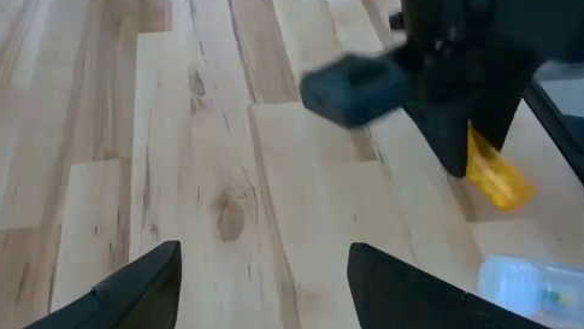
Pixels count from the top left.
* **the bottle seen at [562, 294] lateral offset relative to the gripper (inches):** 7 to the right
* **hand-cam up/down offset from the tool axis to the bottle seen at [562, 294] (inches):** 3 down
